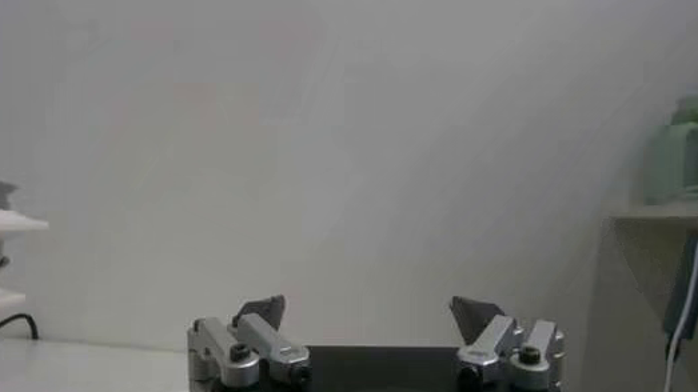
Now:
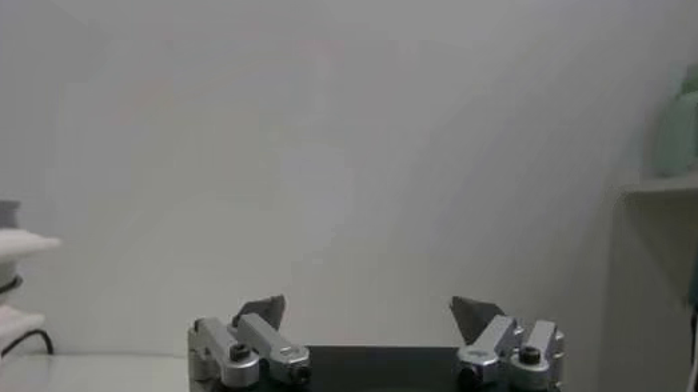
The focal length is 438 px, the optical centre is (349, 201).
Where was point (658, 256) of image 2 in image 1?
[643, 283]
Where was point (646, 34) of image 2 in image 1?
[641, 64]
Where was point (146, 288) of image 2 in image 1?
[134, 280]
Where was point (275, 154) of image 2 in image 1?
[270, 157]
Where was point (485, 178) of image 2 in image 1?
[475, 194]
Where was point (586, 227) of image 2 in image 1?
[573, 249]
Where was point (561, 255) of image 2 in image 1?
[546, 275]
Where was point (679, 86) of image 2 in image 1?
[670, 117]
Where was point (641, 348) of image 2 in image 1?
[621, 374]
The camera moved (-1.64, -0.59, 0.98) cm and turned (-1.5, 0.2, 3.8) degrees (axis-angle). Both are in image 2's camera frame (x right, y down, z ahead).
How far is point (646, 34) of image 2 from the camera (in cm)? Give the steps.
Match in image 1: (641, 64)
Lens distortion: small
With the camera's turn undone = (641, 64) rotated by (1.5, -0.2, -3.8) degrees = (631, 32)
Shift in x = 631 - 646 = -15 px
Pixels from centre = 631 - 349 = 282 px
Depth = (focal length * move right - pixels from centre * move ahead) / shift = (438 * (-1.64) - 282 * 0.98) / (-15) = (-718.32 - 276.36) / (-15) = -994.68 / (-15) = 66.3 cm
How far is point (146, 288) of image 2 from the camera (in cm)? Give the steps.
Match in image 1: (134, 280)
Lens distortion: small
With the camera's turn undone = (134, 280) rotated by (1.5, -0.2, -3.8) degrees = (138, 282)
Shift in x = 138 - 146 = -8 px, too small to triangulate
Depth by eye ~ 64.4 cm
